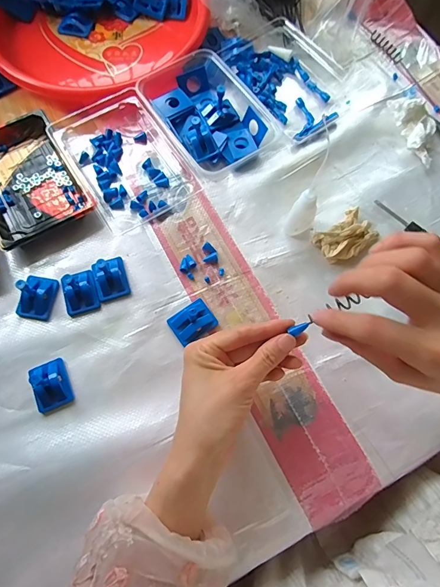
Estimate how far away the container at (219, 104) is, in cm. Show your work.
Opposite edges: (172, 64), (248, 162)
Real size ≈ 15.1 cm
Apparent size = √((248 − 172)² + (162 − 64)²) = 124 px
Focal length ≈ 380 px
Depth = focal length × real size / apparent size = 380 × 15.1 / 124 = 46.3 cm
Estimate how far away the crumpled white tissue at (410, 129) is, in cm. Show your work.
Opposite edges: (395, 100), (428, 168)
Real size ≈ 8.9 cm
Apparent size = √((428 − 395)² + (168 − 100)²) = 76 px
Depth = focal length × real size / apparent size = 380 × 8.9 / 76 = 44.5 cm
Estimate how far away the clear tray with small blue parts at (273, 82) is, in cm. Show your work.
Opposite edges: (228, 38), (315, 138)
Real size ≈ 16.9 cm
Apparent size = √((315 − 228)² + (138 − 38)²) = 133 px
Depth = focal length × real size / apparent size = 380 × 16.9 / 133 = 48.3 cm
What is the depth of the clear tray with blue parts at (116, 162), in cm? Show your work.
Opposite edges: (92, 105), (163, 218)
Real size ≈ 15.8 cm
Apparent size = √((163 − 92)² + (218 − 105)²) = 133 px
Depth = focal length × real size / apparent size = 380 × 15.8 / 133 = 45.1 cm
